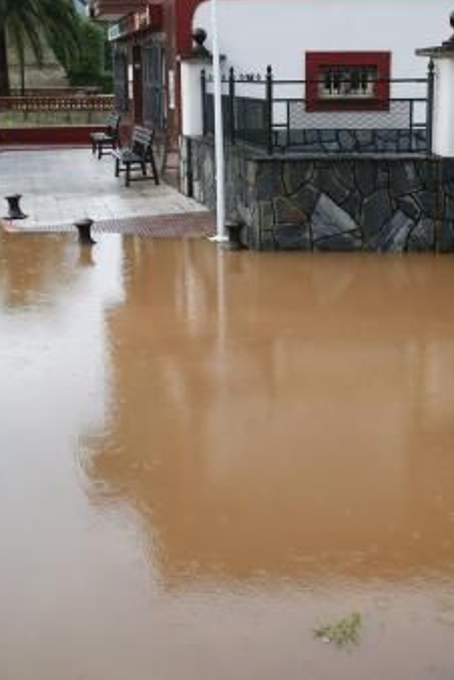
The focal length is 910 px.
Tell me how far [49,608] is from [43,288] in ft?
17.4

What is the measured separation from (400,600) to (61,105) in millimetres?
24877

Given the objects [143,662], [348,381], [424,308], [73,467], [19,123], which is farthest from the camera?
[19,123]

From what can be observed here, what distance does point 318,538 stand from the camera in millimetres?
4131

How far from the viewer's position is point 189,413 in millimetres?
5543

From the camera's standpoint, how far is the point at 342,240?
32.6 ft

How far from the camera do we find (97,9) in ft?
57.2

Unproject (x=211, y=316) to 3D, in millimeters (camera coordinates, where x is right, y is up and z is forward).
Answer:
(-124, 198, 7566)

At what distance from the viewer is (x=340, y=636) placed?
348cm

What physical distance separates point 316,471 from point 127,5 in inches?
550

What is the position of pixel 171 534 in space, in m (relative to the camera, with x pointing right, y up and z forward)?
(-0.25, -0.86, 4.21)

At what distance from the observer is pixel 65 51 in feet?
96.7

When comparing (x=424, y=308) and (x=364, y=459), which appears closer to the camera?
(x=364, y=459)

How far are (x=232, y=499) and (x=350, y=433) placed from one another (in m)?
1.00

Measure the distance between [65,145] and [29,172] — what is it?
721cm

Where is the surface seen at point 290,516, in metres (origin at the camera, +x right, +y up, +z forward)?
(0.29, -0.80, 4.31)

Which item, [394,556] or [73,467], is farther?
[73,467]

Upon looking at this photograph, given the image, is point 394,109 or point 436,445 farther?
point 394,109

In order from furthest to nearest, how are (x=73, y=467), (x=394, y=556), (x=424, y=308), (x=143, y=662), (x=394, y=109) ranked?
(x=394, y=109) > (x=424, y=308) > (x=73, y=467) > (x=394, y=556) > (x=143, y=662)

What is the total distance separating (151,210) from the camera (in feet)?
42.1

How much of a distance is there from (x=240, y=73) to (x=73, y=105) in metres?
14.3

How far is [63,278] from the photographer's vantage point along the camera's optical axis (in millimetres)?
9028

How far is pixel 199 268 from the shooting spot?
366 inches
